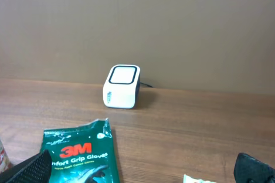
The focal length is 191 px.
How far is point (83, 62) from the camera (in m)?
0.66
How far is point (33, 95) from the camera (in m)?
0.61
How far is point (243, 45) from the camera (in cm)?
53.2
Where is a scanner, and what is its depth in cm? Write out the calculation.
Pixel: (122, 86)
Endpoints: (104, 85), (138, 87)
Size in pixels = sqrt((138 - 104)**2 + (87 - 85)**2) = 34 px
Real size ~ 9.5 cm
Depth = focal length * real size / size in pixels = 191 * 9.5 / 34 = 53.4 cm
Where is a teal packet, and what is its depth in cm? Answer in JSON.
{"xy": [82, 160], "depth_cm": 32.4}
